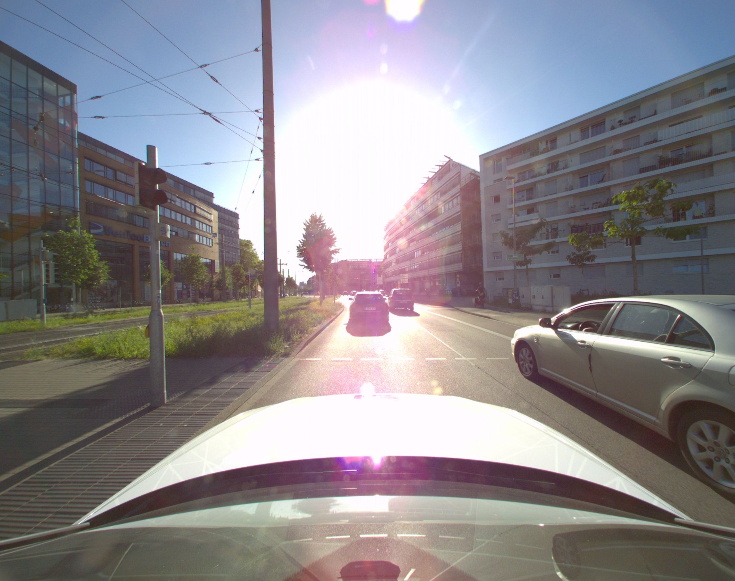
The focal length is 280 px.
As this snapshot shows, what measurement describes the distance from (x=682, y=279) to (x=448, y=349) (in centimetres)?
3552

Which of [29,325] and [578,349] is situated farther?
[29,325]

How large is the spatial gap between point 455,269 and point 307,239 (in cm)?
3507

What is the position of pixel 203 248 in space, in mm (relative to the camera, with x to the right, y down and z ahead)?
(-40209, -9514, 65377)

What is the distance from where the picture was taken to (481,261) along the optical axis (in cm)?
4653

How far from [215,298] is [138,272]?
2346 cm

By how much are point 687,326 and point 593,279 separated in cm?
3830

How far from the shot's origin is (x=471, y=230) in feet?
153

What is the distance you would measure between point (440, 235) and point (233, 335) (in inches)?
1966

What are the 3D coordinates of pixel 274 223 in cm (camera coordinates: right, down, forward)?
(-319, -210, 888)

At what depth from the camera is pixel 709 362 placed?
2121mm

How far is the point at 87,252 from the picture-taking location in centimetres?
1901

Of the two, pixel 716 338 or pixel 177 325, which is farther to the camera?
pixel 177 325

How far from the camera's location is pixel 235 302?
3964cm

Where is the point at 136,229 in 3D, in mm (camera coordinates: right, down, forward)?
(-40621, -10081, 47272)

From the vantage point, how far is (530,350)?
4.67m

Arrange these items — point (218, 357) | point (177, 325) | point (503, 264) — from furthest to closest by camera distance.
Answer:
1. point (503, 264)
2. point (177, 325)
3. point (218, 357)

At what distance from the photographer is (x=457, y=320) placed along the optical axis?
13.7 metres

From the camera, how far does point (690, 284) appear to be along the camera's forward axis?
2717cm

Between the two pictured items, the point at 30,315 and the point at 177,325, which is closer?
the point at 177,325

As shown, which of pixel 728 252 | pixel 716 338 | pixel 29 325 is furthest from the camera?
pixel 728 252

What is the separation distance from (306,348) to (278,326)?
5.82ft

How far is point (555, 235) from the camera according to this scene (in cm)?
3455
